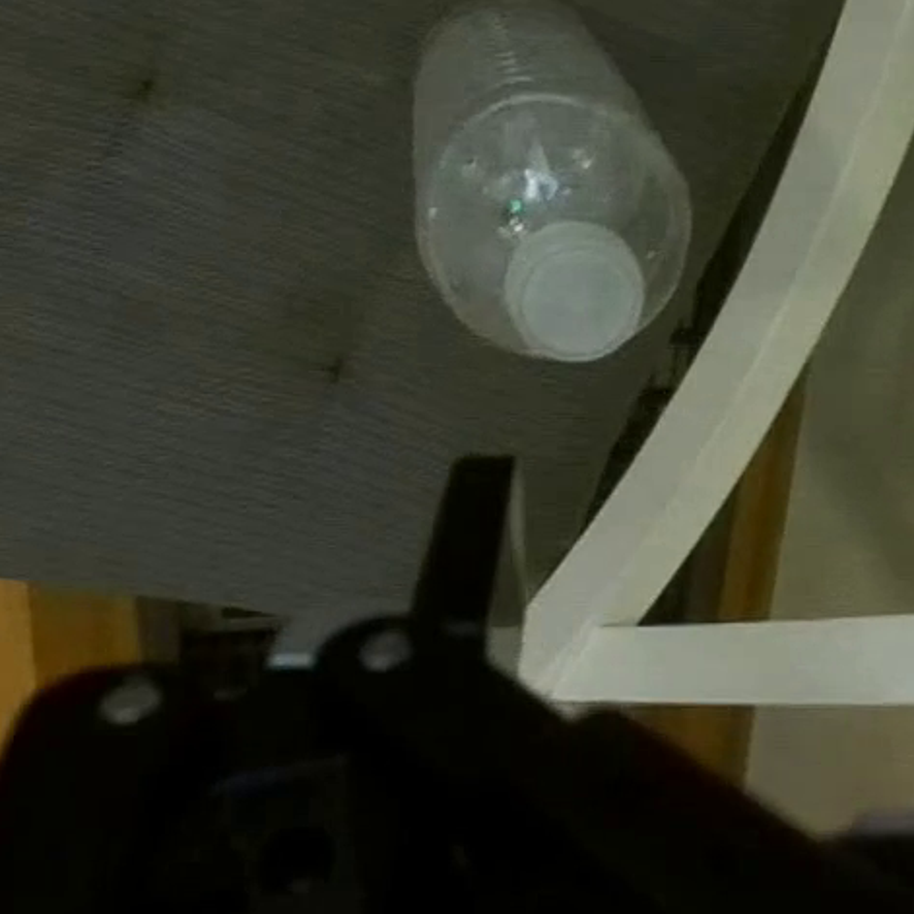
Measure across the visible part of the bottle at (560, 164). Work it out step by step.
Actual size: about 5.9 cm
Edge pixels: (420, 248), (643, 116)
Apparent size = sqrt((643 - 420)^2 + (248 - 116)^2) = 259 px
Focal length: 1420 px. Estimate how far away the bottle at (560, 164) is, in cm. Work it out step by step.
Distance from the camera = focal length * actual size / apparent size = 1420 * 5.9 / 259 = 32.3 cm
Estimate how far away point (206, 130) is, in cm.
45.3
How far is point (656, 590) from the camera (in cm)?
49.4
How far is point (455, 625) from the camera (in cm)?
12.3
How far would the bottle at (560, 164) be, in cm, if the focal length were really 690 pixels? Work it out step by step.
Distance from the camera = focal length * actual size / apparent size = 690 * 5.9 / 259 = 15.7 cm
